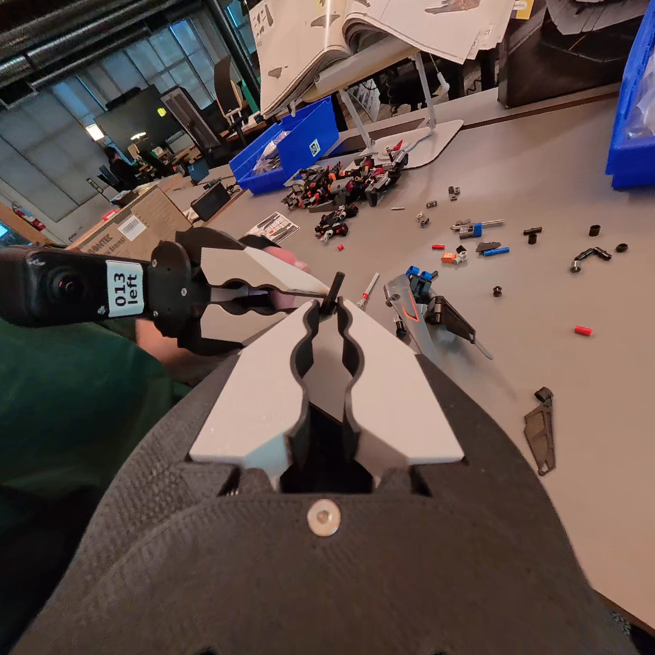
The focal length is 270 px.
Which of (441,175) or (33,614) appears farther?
(441,175)

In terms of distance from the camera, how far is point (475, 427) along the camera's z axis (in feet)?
0.230

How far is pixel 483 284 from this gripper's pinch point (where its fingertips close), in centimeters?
21.1

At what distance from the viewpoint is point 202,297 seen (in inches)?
8.07

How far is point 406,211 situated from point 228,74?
10.998 ft

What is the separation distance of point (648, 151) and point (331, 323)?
1.099 ft

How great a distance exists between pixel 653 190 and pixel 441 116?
1.603ft

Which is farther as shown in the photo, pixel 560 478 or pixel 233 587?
pixel 560 478

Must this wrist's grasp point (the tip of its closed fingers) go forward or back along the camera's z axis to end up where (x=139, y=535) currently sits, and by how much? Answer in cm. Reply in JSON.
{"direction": "back", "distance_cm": 10.2}

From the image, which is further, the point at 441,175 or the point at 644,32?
the point at 441,175

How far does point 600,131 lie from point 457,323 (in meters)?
0.374

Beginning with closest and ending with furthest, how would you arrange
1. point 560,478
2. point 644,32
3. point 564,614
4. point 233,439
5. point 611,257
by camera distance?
1. point 564,614
2. point 233,439
3. point 560,478
4. point 611,257
5. point 644,32

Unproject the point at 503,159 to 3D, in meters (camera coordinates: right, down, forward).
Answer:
(0.263, -0.251, 0.410)

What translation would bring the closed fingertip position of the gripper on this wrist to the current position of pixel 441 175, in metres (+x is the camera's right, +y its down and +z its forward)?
(0.189, -0.237, 0.304)

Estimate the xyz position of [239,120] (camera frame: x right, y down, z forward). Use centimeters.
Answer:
(-77.0, -181.0, 240.8)

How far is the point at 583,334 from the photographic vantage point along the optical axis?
0.706 feet

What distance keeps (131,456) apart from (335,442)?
248mm

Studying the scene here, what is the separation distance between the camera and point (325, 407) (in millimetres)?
273

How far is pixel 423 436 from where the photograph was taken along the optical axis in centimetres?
6.8

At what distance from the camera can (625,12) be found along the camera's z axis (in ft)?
1.190

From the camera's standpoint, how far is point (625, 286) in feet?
0.738

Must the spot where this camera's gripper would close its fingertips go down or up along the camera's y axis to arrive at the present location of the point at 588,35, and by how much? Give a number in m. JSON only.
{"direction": "up", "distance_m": 0.402}

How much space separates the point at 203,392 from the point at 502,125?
0.636 meters

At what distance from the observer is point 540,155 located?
380mm

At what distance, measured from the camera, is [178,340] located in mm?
217

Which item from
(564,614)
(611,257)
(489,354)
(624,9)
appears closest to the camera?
(564,614)

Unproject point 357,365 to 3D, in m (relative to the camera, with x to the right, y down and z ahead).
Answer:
(0.011, 0.013, 0.098)
